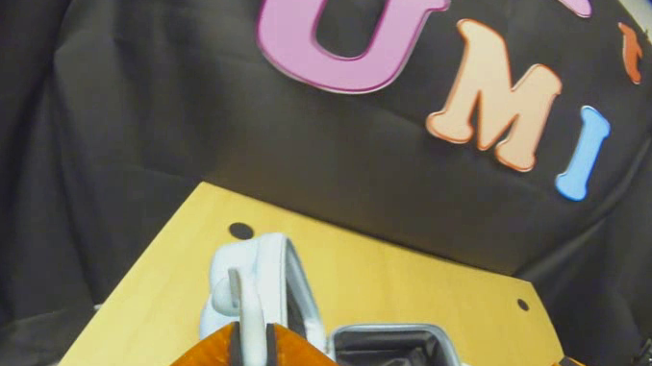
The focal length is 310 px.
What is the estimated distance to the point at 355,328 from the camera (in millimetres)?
386

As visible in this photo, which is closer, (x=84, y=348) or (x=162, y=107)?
(x=84, y=348)

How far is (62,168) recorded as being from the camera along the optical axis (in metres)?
0.53

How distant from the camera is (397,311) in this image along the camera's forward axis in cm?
54.1

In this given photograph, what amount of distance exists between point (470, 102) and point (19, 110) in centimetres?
91.4

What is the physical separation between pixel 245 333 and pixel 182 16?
1.920 feet

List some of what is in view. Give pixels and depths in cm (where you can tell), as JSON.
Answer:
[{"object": "bench", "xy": [416, 271], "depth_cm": 68.0}, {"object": "lid", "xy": [276, 276]}]

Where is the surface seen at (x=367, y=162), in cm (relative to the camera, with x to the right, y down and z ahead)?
(8.7, -4.7, 62.7)

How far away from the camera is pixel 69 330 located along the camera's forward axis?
60.5cm

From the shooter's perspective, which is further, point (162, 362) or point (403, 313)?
point (403, 313)

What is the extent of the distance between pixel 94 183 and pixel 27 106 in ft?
0.93

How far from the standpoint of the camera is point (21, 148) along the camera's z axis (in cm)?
40.9

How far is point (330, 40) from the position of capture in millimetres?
488

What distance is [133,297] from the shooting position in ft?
1.14

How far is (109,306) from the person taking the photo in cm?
31.3

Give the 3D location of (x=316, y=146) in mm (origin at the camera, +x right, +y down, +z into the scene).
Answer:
(-17, -82, 607)

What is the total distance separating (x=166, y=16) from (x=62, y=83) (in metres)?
0.28

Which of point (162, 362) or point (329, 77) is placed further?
point (329, 77)
